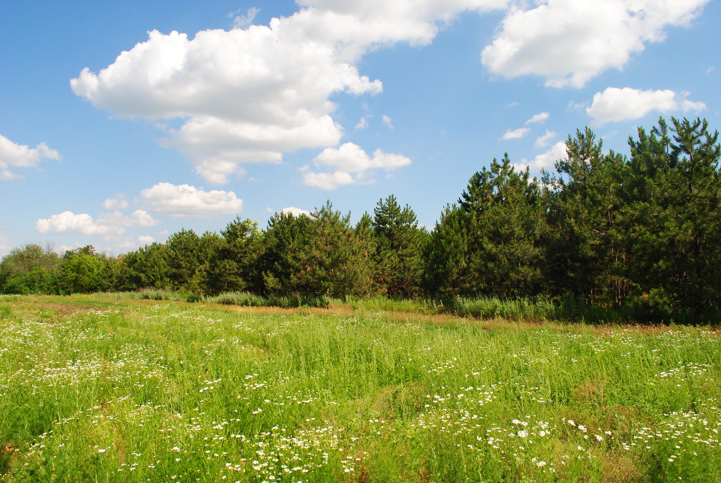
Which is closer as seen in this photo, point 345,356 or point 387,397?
point 387,397

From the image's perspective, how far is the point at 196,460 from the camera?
12.6 feet

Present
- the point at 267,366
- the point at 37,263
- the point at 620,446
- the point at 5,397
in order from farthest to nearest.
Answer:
the point at 37,263, the point at 267,366, the point at 5,397, the point at 620,446

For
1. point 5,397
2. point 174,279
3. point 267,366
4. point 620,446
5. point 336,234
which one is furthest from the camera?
point 174,279

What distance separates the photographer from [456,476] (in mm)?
3762

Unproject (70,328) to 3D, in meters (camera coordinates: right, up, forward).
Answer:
(-7.99, -2.41, 10.52)

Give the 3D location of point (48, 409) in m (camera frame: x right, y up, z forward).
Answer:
(-4.18, -2.25, 5.11)

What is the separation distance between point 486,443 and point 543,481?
82 cm

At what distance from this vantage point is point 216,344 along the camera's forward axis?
8.96 m

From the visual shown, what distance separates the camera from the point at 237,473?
3.75 meters

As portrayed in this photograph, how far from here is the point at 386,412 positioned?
5574 millimetres

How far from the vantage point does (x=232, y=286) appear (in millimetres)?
34469

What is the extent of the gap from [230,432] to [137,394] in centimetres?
238

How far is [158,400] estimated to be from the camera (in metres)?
5.81

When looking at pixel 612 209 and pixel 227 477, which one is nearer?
pixel 227 477

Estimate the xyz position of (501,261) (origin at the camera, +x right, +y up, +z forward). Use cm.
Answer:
(714, -101, 1933)

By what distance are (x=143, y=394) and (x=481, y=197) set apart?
20.5 m

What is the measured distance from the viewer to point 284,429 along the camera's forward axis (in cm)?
442

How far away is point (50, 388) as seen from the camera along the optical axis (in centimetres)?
571

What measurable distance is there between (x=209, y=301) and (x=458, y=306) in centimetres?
2019

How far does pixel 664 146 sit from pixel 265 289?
2842 cm

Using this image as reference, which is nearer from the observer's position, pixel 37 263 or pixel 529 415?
pixel 529 415

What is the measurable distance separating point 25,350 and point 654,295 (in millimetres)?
18269
